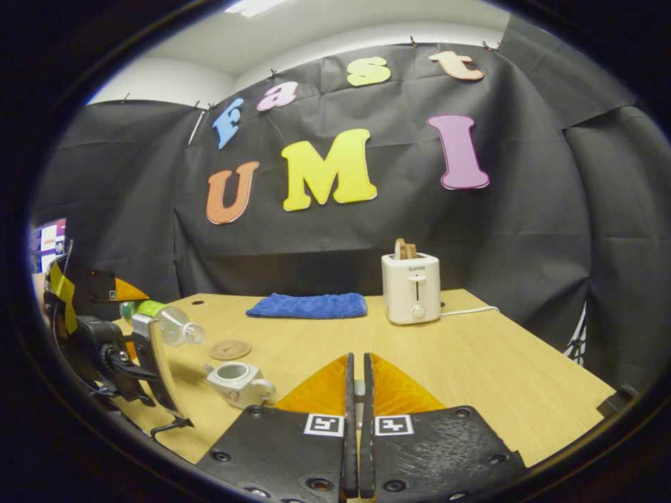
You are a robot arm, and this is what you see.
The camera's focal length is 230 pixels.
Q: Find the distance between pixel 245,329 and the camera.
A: 48.8 cm
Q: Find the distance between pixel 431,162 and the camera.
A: 58.5 cm
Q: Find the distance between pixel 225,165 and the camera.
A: 93.4 cm
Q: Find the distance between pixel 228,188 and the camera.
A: 90.9 cm
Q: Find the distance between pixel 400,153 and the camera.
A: 63.8 cm
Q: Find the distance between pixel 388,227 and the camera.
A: 66.7 cm
